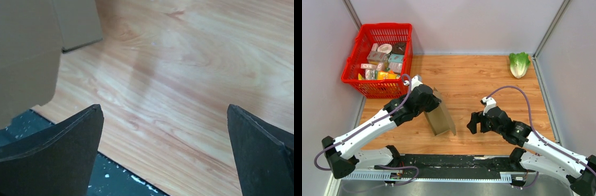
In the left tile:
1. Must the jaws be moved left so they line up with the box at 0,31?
Yes
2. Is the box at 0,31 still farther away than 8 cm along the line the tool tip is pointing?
No
